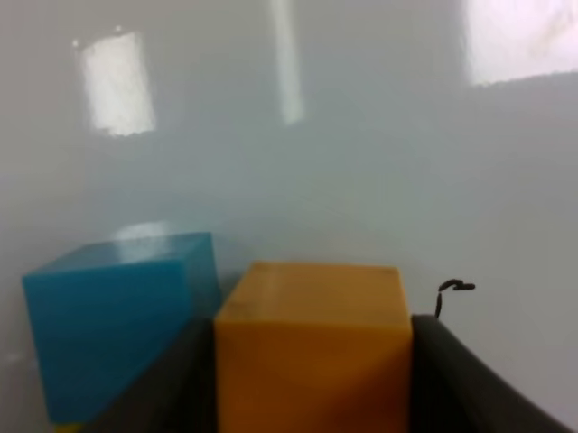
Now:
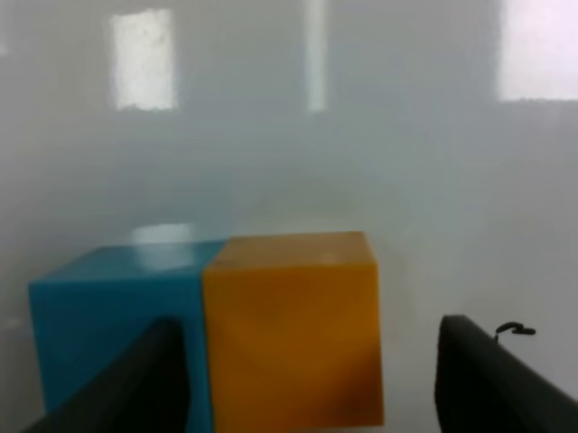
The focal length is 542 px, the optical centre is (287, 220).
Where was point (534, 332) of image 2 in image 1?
[473, 287]
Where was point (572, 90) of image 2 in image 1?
[478, 57]
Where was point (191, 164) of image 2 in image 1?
[134, 163]
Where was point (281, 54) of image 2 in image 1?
[206, 51]
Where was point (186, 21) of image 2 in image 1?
[114, 29]
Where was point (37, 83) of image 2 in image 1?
out of view
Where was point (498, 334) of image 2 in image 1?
[440, 292]
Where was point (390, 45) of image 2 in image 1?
[307, 33]
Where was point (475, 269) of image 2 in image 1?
[411, 233]
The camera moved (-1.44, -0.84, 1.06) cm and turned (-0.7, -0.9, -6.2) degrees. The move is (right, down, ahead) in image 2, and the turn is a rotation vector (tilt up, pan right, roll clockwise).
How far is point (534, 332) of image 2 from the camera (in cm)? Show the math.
Same point in image 1: (473, 287)
Lens distortion: small
With the camera's turn undone = (473, 287) rotated by (0.7, 0.9, 6.2) degrees = (474, 301)
Shift in x = 474 - 534 = -60 px
Pixels from centre = 474 - 287 = 187 px
Depth = (focal length * move right - pixels from centre * move ahead) / shift = (542 * (-1.44) - 187 * 1.06) / (-60) = (-780.48 - 198.22) / (-60) = -978.7 / (-60) = 16.3 cm
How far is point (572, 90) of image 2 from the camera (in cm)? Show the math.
Same point in image 1: (478, 57)
Lens distortion: small
With the camera's turn undone = (478, 57) rotated by (0.7, 0.9, 6.2) degrees = (505, 71)
Shift in x = 505 - 572 = -67 px
Pixels from centre = 505 - 287 = 218 px
Depth = (focal length * move right - pixels from centre * move ahead) / shift = (542 * (-1.44) - 218 * 1.06) / (-67) = (-780.48 - 231.08) / (-67) = -1011.56 / (-67) = 15.1 cm
